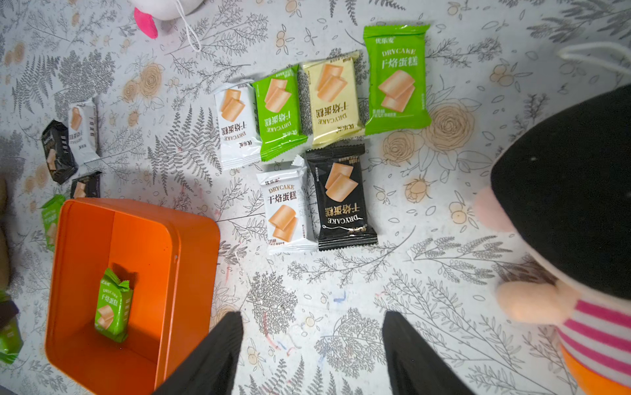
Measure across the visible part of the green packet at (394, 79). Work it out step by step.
True span ≈ 4.4 cm
Edge pixels: (370, 80), (425, 79)
Apparent span = √((425 - 370)² + (80 - 79)²) = 55 px
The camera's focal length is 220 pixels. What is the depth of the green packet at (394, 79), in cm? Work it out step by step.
Depth = focal length × true span / apparent span = 220 × 4.4 / 55 = 17.6 cm
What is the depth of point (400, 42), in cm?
18.4
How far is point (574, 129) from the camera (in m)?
0.103
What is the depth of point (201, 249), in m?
0.230
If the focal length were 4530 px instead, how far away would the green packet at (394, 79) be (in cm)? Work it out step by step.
Depth = focal length × true span / apparent span = 4530 × 4.4 / 55 = 362.4 cm
